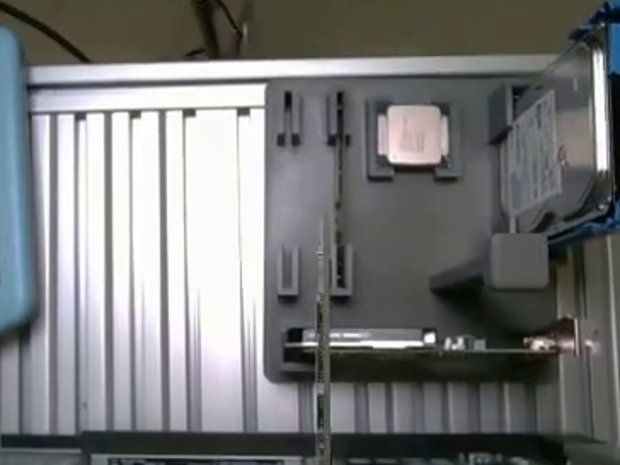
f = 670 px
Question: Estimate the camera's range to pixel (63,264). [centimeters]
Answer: About 47.3 centimeters

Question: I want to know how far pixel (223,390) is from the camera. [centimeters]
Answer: About 46.2 centimeters

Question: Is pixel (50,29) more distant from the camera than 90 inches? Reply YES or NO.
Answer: NO

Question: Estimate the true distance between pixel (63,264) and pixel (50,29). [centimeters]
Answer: About 104.0 centimeters

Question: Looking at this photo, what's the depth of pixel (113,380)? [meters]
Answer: About 0.459 meters

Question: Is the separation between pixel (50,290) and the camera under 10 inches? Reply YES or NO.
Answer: NO

